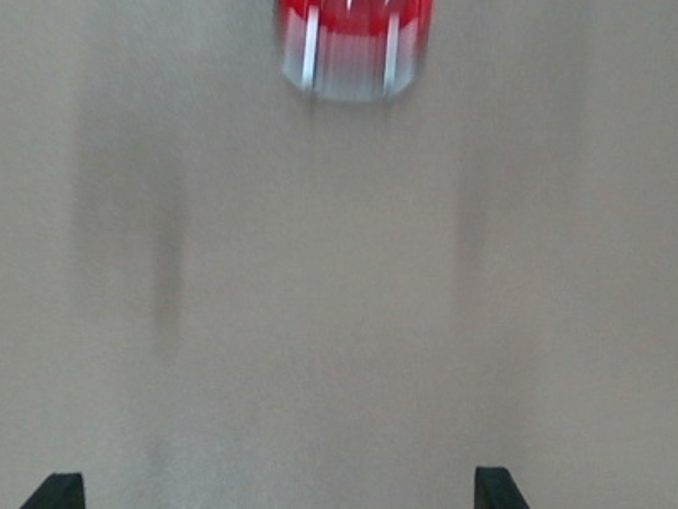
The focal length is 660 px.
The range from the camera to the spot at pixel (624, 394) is 8.6 inches.
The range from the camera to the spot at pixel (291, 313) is 8.0 inches.
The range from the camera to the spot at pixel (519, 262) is 8.3 inches.
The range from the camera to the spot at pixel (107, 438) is 7.9 inches.
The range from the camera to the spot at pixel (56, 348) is 7.8 inches.
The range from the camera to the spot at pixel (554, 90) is 8.2 inches.
